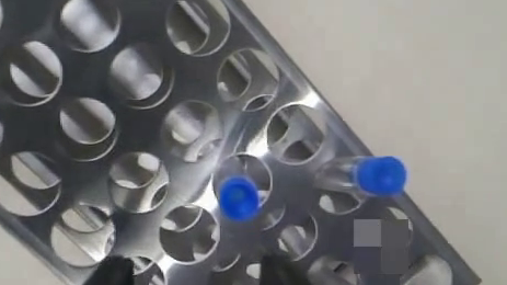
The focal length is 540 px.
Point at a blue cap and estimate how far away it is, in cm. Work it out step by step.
Pixel: (381, 175)
Endpoints: (355, 176), (406, 176)
Apparent span = 406 - 355 = 51 px
Actual span ~ 1.5 cm
Depth = focal length * actual span / apparent span = 540 * 1.5 / 51 = 15.9 cm
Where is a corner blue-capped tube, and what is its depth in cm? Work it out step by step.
Pixel: (359, 175)
Endpoints: (361, 157), (361, 194)
Apparent span = 194 - 157 = 37 px
Actual span ~ 1.2 cm
Depth = focal length * actual span / apparent span = 540 * 1.2 / 37 = 17.5 cm
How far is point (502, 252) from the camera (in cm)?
31.4
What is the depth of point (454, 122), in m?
0.297
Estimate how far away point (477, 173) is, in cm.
30.5
